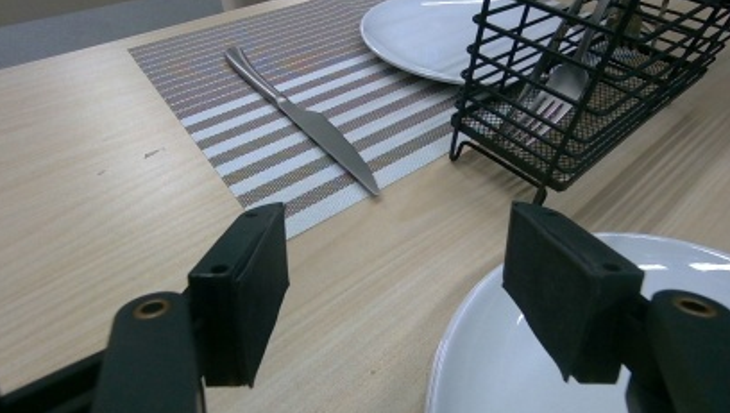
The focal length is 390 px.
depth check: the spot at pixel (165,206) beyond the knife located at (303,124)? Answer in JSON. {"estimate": false}
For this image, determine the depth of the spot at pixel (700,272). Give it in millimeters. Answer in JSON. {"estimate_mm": 182}
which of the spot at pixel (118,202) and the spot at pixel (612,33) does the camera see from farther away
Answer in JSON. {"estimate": "spot at pixel (118,202)"}
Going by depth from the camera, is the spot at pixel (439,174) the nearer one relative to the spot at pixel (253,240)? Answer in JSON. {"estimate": false}
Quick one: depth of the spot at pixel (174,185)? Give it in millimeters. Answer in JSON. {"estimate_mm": 247}
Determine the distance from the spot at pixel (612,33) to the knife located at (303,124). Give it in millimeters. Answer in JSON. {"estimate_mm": 195}
